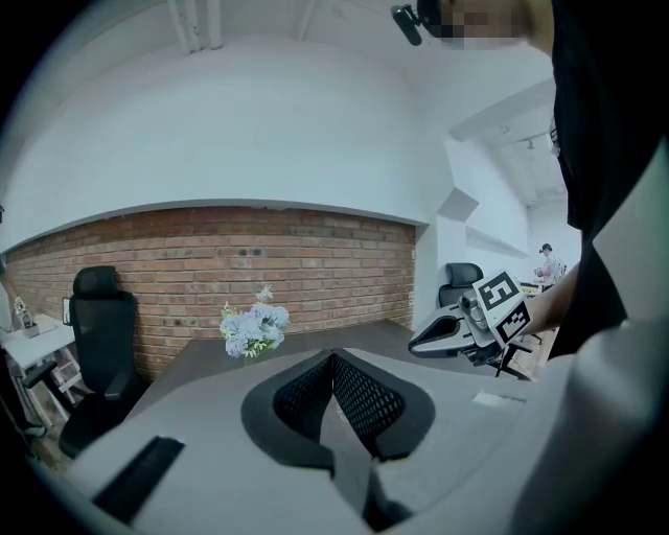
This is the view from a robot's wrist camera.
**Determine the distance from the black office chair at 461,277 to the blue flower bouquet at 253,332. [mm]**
1160

